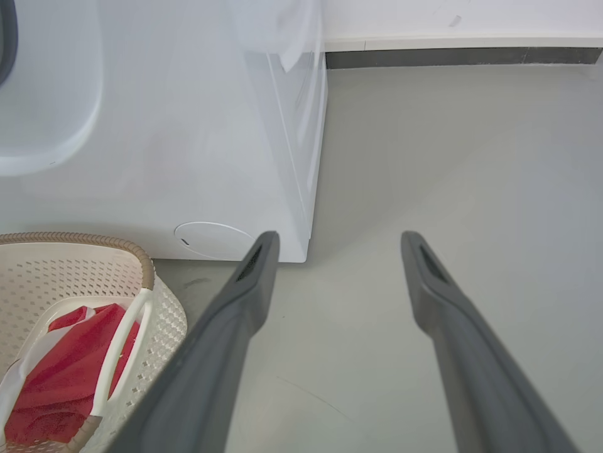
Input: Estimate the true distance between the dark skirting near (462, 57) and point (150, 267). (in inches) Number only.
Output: 32.6
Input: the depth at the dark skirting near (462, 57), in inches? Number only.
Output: 28.7
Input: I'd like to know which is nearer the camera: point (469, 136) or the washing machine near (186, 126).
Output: washing machine near (186, 126)
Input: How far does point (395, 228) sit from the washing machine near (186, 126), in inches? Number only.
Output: 14.3
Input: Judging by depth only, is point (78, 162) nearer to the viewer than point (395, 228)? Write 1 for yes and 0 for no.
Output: 1
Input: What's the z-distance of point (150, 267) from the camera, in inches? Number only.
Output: 14.2
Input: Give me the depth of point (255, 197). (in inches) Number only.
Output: 13.6
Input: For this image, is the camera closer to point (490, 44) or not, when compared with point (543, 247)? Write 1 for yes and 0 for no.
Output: 0
